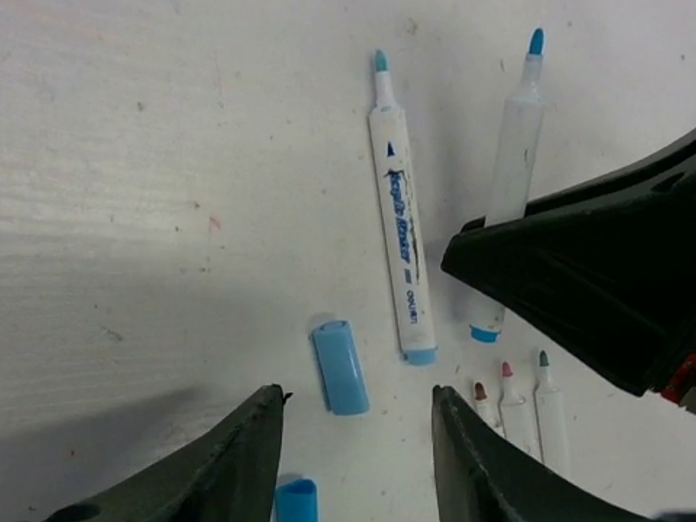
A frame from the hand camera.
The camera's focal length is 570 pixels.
Compared to 2.3 cm, is the blue cap wider? Answer yes or no.
=> No.
The blue cap: how long in cm?
=> 3.2 cm.
Compare the depth of the blue cap and the table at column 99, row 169. Which is farther?
=> The blue cap.
